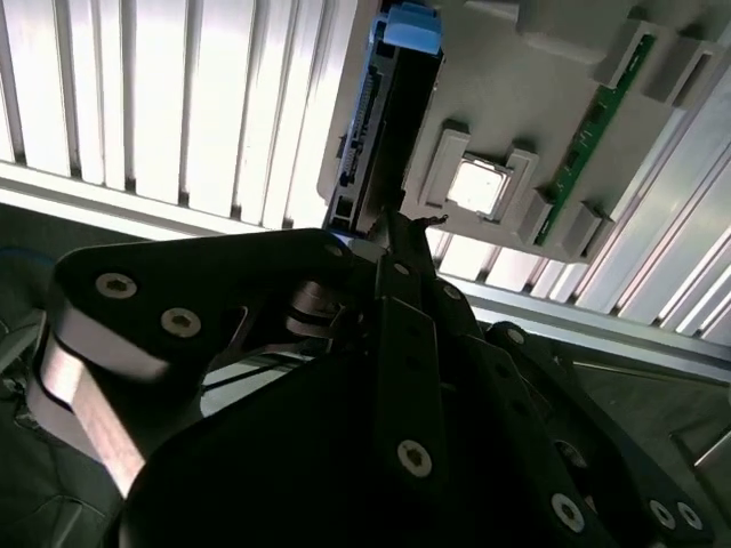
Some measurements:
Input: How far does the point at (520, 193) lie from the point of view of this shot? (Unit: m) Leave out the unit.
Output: 0.30
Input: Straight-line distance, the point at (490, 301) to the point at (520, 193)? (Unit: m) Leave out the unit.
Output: 0.11
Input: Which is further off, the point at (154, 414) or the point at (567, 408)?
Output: point at (567, 408)
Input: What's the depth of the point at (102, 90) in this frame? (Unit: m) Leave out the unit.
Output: 0.30
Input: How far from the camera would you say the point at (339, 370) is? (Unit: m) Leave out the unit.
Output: 0.08
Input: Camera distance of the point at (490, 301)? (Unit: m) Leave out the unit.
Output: 0.38
